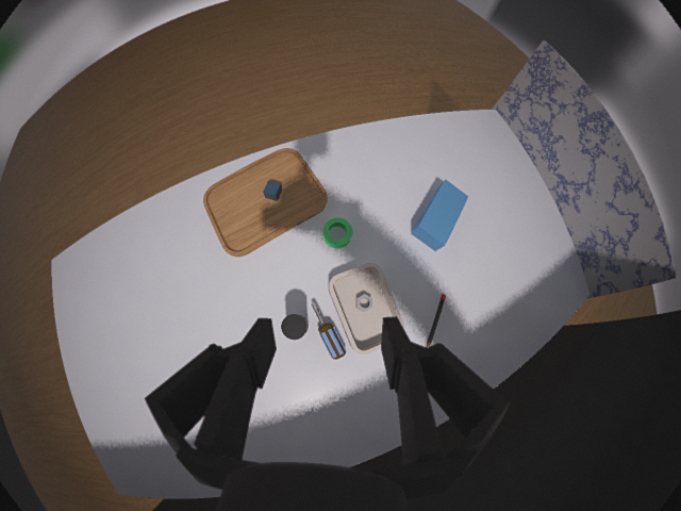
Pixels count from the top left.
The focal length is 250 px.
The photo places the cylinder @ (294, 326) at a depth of 0.334 metres.
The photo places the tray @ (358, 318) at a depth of 0.412 metres.
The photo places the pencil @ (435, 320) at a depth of 0.417 metres.
